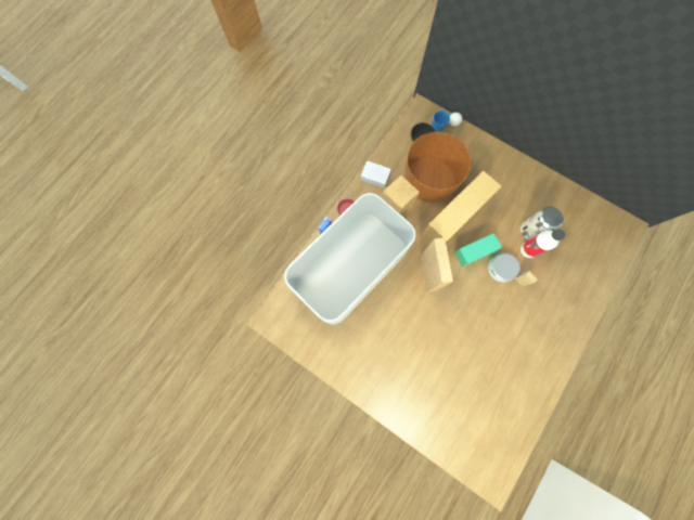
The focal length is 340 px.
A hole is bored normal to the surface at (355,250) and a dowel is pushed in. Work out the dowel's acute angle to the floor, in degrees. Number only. 90
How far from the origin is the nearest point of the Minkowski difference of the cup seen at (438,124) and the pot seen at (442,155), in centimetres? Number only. 7.6
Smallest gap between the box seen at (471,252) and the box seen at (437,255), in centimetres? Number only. 7.7
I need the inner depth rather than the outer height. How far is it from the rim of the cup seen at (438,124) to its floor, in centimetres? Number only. 5.5
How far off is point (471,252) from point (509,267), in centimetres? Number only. 12.5
